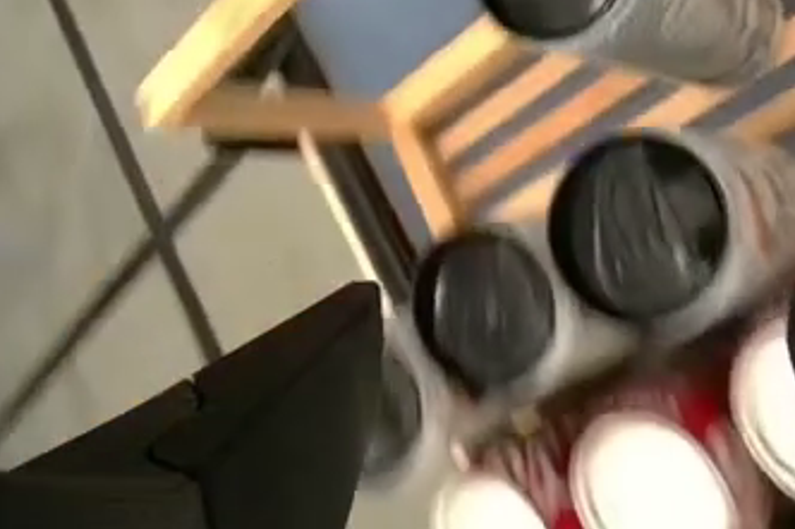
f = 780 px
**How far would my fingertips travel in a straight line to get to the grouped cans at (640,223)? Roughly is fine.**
10cm

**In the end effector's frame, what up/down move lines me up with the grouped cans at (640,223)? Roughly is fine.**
down: 3cm

